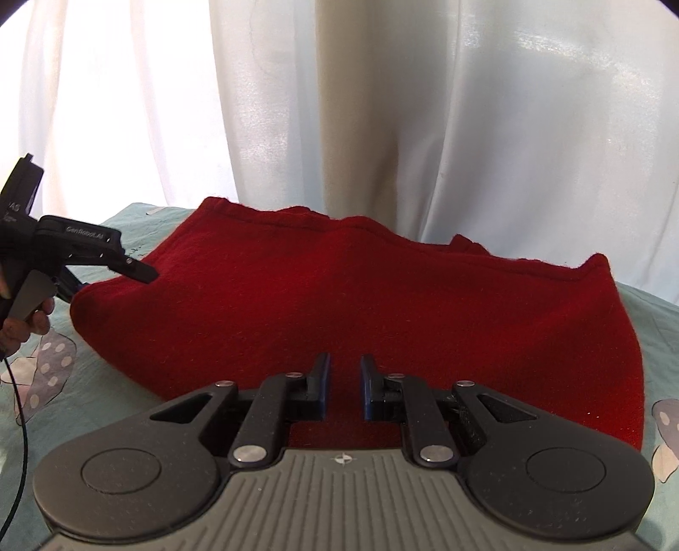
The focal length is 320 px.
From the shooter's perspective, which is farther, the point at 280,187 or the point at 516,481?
the point at 280,187

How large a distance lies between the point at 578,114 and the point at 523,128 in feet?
0.260

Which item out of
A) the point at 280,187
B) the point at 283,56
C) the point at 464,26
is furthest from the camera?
the point at 280,187

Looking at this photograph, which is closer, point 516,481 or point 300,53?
point 516,481

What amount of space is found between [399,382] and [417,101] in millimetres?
334

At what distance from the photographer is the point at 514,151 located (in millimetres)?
302

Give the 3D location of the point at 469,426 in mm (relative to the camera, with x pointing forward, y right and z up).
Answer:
(66, 29, -35)

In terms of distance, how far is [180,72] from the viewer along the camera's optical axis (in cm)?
35.7

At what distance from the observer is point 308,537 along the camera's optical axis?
0.034m

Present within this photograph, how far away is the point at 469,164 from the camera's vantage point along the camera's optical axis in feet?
1.065

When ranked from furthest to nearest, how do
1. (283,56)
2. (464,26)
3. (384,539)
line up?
1. (283,56)
2. (464,26)
3. (384,539)

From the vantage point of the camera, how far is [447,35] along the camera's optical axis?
0.816 ft

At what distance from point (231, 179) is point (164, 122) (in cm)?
17.6

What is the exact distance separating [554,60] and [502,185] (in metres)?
0.175

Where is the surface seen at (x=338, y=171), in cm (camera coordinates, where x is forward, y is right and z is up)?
(37.6, -1.5, 14.1)

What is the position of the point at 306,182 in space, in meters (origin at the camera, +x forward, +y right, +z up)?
(0.414, -0.060, 0.140)

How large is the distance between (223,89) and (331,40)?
0.193m

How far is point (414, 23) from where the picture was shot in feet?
0.794

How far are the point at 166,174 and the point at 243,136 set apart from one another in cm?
19.8

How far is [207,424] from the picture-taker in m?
0.060

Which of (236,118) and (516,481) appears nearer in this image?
(516,481)

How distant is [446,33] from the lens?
0.247m

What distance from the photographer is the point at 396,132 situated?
33.9 cm
